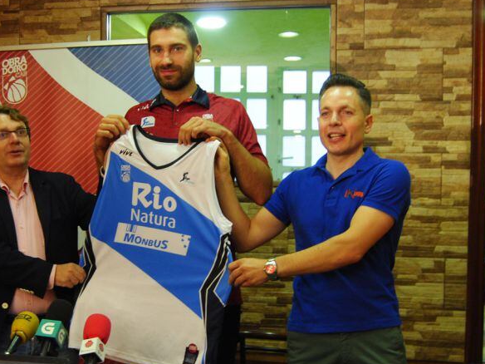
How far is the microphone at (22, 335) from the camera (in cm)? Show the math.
Opposite edges: (24, 311), (10, 354)
Real size across the view ≈ 12.2 cm
Apparent size = √((24 − 10)² + (354 − 311)²) = 45 px
Focal length ≈ 570 px
Distance = focal length × real size / apparent size = 570 × 12.2 / 45 = 154.5 cm
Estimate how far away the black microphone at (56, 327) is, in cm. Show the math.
Opposite edges: (58, 299), (48, 356)
Real size across the view ≈ 15.7 cm
Apparent size = √((58 − 48)² + (356 − 299)²) = 58 px
Distance = focal length × real size / apparent size = 570 × 15.7 / 58 = 154.3 cm
